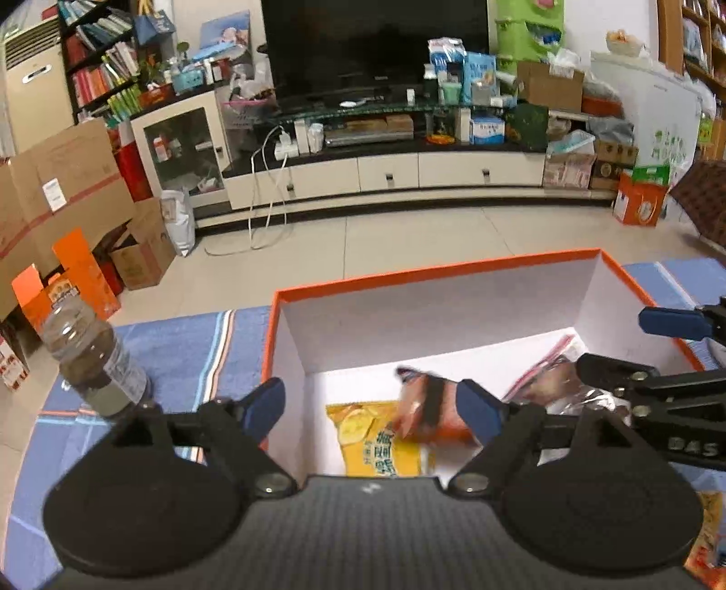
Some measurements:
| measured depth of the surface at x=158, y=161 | 127.3 cm. |
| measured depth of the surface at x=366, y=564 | 4.1 cm. |
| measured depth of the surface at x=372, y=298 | 25.0 cm. |
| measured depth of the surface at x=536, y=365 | 28.4 cm. |
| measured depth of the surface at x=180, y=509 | 4.5 cm. |
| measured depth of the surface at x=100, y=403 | 23.8 cm. |
